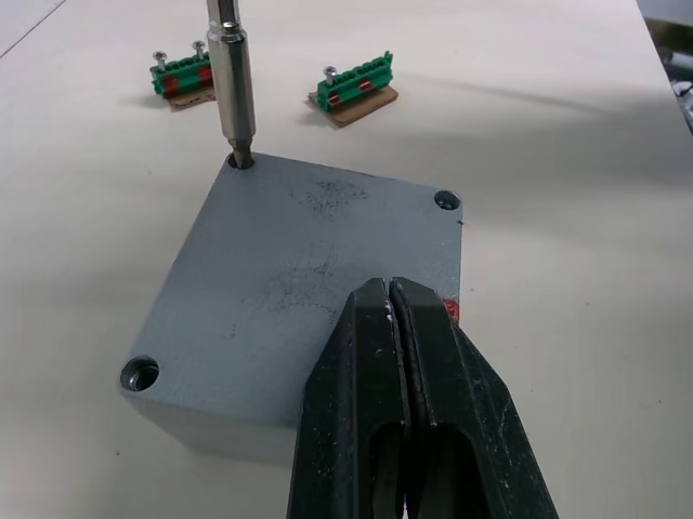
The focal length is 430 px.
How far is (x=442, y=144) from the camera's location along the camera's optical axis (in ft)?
0.736

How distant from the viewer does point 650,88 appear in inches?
10.98

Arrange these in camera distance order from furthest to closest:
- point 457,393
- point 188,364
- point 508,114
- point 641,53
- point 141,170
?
point 641,53 > point 508,114 > point 141,170 > point 188,364 > point 457,393

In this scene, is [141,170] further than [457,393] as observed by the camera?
Yes

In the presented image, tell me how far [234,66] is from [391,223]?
0.059m

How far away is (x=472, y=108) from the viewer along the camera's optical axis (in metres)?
0.244

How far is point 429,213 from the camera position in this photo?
0.376 feet

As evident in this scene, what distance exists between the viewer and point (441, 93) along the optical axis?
0.819ft

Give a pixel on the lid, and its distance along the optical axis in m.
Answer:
(315, 277), 0.103 m

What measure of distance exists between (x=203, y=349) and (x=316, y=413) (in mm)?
37

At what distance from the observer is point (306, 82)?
0.801 ft

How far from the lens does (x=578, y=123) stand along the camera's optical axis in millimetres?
246

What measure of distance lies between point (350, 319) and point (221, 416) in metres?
0.032

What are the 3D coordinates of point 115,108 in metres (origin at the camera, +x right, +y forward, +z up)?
(-0.121, 0.218, 0.078)

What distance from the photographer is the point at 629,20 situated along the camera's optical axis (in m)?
0.334

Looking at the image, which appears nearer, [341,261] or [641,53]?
[341,261]

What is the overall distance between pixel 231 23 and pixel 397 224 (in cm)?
6.6

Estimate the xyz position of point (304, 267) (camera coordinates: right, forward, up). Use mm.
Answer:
(-11, 104, -2)
